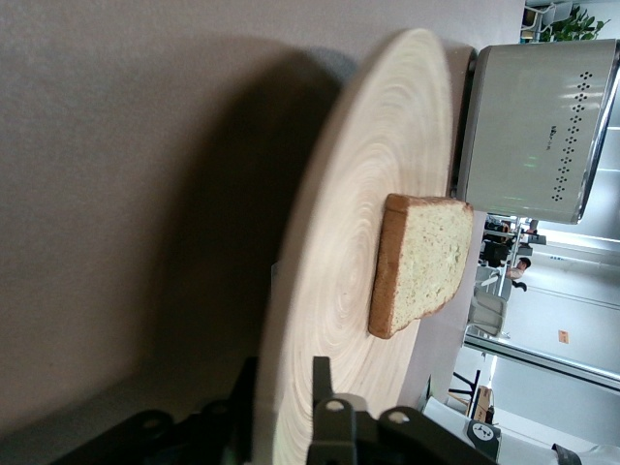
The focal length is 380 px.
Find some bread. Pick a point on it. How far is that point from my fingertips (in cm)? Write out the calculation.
Where the fingertips would meet: pixel (289, 378), depth ≈ 16.4 cm
Bread: pixel (421, 262), depth ≈ 31.0 cm
Forward = object depth - fingertip depth = 31.0 - 16.4 = 14.6 cm
Right of the fingertips ≈ 10.0 cm
Down from the fingertips ≈ -4.1 cm
Straight-line distance = sqrt(forward^2 + right^2 + down^2) = sqrt(14.6^2 + 10.0^2 + (-4.1)^2) = 18.2 cm
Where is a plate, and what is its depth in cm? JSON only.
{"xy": [368, 194], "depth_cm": 24.2}
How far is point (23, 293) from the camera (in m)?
0.101
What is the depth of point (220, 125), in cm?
14.9
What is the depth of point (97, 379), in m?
0.124
